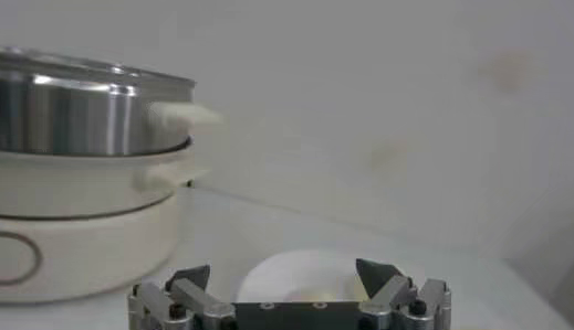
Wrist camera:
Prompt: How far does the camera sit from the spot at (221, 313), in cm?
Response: Roughly 14 cm.

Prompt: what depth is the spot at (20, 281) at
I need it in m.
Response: Roughly 0.26 m.

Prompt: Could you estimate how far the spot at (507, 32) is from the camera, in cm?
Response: Roughly 57 cm.

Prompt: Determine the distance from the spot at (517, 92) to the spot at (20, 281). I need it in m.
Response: Roughly 0.67 m.

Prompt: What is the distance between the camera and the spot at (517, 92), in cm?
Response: Roughly 59 cm.

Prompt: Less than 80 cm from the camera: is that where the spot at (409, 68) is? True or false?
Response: True.

